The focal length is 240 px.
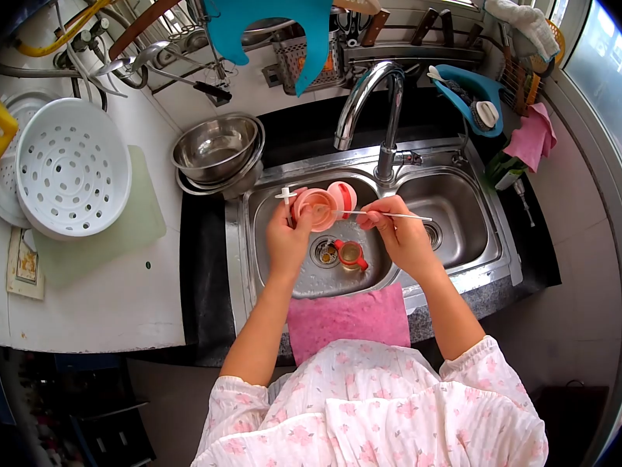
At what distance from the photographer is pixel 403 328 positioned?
0.488m

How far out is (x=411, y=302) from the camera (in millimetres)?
506

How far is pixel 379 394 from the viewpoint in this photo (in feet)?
0.764

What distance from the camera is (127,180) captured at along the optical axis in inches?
11.46

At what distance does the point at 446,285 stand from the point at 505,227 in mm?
448

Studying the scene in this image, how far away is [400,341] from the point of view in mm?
479

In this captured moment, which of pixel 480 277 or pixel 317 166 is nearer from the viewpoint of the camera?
pixel 480 277

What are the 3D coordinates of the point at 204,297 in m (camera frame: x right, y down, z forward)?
(-0.286, 0.171, 0.578)

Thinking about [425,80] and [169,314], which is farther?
[425,80]

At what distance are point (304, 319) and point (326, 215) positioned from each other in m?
0.274

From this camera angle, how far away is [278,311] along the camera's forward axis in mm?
335

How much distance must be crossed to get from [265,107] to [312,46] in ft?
1.130

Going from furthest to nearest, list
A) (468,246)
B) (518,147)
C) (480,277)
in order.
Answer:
1. (468,246)
2. (480,277)
3. (518,147)

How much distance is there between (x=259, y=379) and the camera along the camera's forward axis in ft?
1.001

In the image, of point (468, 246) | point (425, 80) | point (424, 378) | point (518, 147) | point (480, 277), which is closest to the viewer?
point (424, 378)

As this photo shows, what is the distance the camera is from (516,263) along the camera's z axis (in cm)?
48.1

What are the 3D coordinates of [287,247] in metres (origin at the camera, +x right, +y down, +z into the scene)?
(-0.033, 0.020, 0.335)

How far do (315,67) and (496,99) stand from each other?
0.482 meters

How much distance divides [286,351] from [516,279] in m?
0.649

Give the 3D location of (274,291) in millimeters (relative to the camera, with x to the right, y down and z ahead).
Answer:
(-52, 82, 331)

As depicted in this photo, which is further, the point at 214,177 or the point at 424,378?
the point at 214,177

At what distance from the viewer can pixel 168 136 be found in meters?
0.548

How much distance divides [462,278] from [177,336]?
70.8 cm
